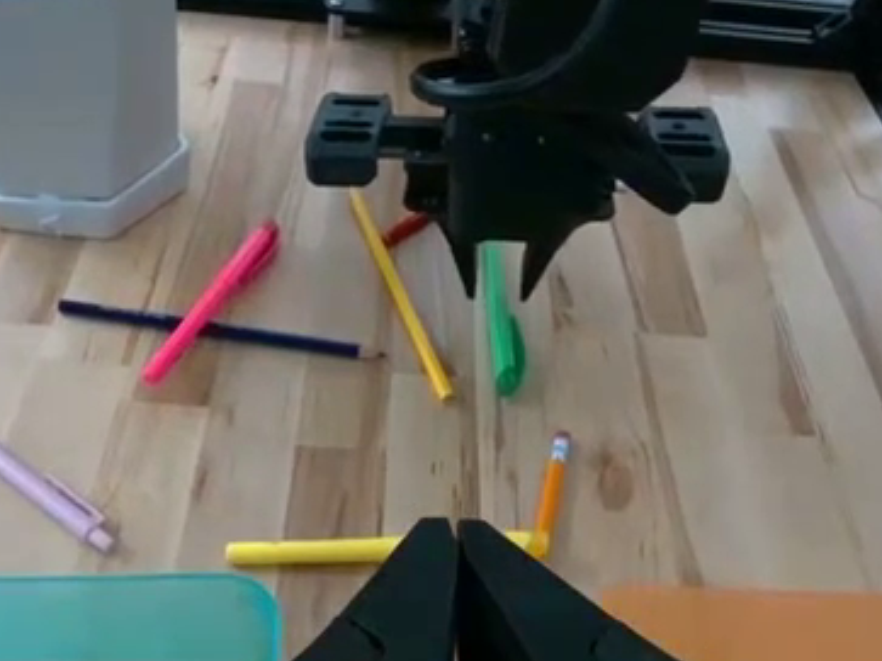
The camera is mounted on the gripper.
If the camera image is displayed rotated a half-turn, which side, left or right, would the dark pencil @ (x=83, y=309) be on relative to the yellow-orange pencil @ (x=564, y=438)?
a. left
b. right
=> b. right
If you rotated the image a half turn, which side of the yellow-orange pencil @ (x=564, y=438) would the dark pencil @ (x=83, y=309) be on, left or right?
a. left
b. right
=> b. right
